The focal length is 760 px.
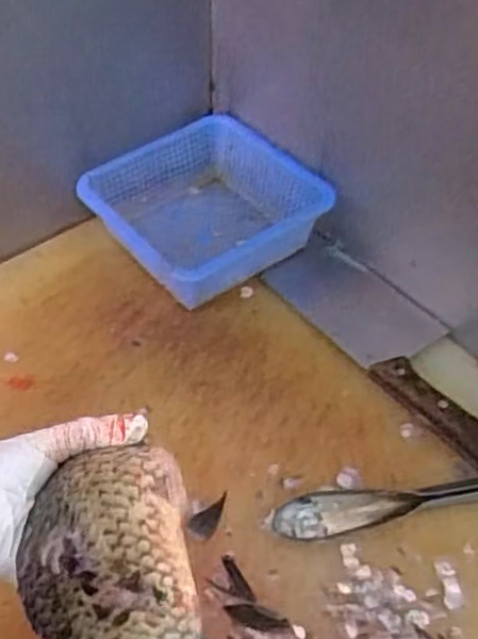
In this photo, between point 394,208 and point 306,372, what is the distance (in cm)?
15.7

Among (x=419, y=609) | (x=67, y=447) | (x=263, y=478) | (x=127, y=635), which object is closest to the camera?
(x=127, y=635)

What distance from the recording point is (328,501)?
552mm

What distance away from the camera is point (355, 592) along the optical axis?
0.520 metres

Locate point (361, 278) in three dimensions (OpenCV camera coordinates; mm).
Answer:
(107, -35, 705)

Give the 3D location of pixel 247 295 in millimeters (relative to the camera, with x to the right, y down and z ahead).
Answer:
(6, -20, 693)

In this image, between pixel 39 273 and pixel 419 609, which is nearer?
pixel 419 609

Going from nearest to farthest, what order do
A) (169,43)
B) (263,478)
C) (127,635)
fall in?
1. (127,635)
2. (263,478)
3. (169,43)

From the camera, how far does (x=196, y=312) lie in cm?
67.8

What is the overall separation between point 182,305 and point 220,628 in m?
0.286

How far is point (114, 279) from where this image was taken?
2.295 feet

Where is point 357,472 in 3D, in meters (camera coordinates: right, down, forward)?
(0.087, 0.115, 0.578)

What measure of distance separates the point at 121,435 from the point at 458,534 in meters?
0.260

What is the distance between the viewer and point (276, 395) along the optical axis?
0.624 metres

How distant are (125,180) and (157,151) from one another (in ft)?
0.142

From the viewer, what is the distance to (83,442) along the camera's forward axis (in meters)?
0.426

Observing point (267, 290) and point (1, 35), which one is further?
point (267, 290)

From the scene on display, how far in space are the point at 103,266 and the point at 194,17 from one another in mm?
242

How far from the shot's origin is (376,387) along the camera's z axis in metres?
0.628

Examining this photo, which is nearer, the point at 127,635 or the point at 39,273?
the point at 127,635

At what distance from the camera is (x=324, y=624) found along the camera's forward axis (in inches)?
19.86

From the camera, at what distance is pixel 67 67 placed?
0.653 m

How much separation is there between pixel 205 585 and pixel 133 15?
47.5 cm
